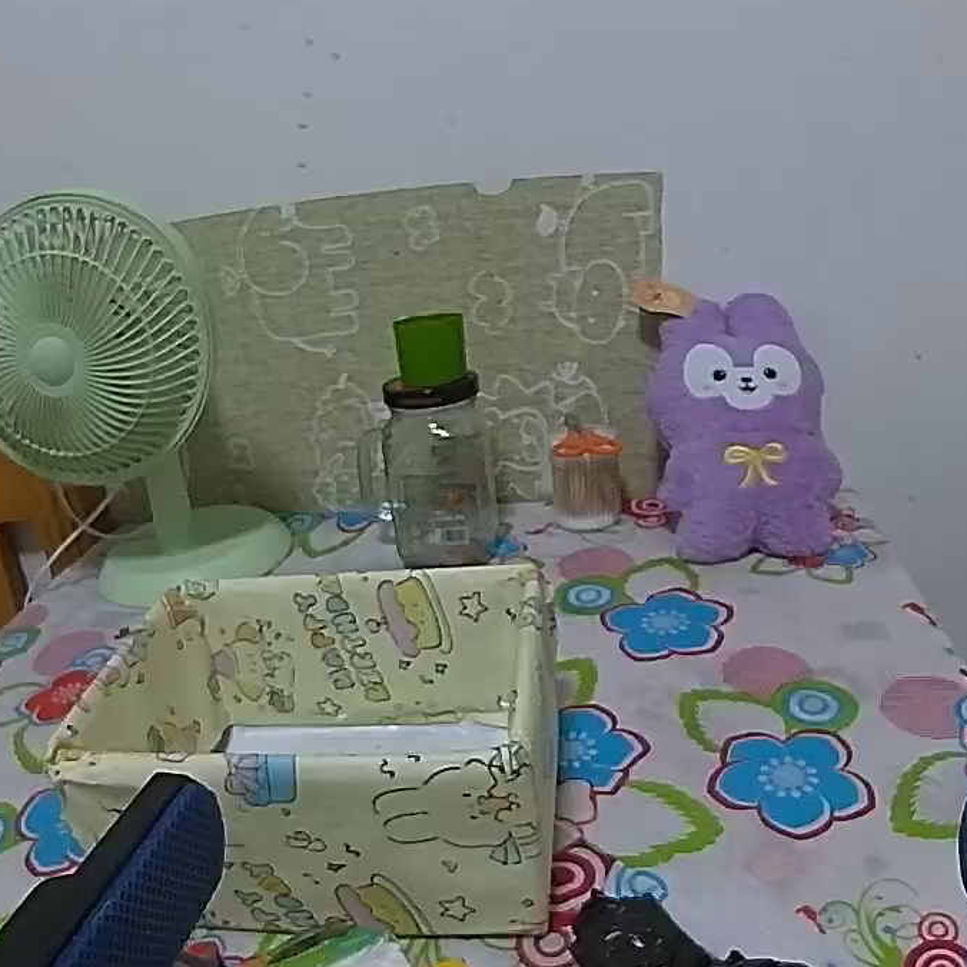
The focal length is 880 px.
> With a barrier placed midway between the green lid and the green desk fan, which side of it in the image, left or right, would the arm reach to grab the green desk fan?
Left
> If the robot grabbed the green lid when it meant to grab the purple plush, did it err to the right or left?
Left
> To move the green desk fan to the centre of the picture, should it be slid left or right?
Right
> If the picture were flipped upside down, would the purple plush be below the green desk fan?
No
